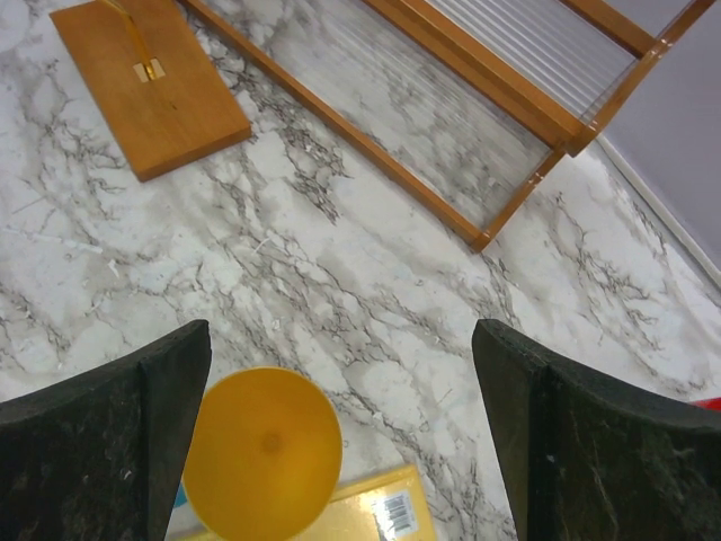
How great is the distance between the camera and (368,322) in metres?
0.420

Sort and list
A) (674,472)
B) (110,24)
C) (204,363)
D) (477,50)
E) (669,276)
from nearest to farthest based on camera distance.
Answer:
(674,472) < (204,363) < (477,50) < (110,24) < (669,276)

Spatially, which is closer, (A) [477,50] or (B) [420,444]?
(A) [477,50]

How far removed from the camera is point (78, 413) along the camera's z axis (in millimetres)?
78

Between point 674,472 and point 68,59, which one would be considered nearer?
point 674,472

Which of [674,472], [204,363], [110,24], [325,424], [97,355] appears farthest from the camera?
[110,24]

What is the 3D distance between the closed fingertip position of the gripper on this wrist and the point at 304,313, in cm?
26.9

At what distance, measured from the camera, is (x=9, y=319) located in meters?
0.372

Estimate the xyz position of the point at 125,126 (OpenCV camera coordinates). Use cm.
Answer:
(-23.0, -14.1, 42.6)

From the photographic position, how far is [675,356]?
460mm

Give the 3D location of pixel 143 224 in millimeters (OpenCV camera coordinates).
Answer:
(-207, -45, 417)

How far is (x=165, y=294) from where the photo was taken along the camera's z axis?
400mm

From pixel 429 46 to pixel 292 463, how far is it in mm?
478

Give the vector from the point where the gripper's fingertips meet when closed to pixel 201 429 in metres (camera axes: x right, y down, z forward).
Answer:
(-0.078, 0.064, 0.082)

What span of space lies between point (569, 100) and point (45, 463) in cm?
42.6

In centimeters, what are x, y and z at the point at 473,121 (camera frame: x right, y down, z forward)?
(13.0, -17.6, 51.6)

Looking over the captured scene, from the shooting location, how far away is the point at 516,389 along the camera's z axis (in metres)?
0.111

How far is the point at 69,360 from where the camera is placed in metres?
0.370

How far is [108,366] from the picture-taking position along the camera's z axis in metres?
0.102

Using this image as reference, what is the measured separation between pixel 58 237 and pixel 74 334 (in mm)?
94

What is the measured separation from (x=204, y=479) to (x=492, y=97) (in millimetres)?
487

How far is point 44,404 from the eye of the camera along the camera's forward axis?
80 millimetres

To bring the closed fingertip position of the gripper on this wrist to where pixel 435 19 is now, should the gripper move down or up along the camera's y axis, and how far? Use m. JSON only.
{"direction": "up", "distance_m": 0.215}

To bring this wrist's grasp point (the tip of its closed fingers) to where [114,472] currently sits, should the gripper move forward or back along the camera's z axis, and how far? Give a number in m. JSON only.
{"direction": "back", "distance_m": 0.061}

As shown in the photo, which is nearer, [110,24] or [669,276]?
[110,24]

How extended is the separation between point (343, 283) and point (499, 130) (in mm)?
267

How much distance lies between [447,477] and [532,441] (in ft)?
1.052
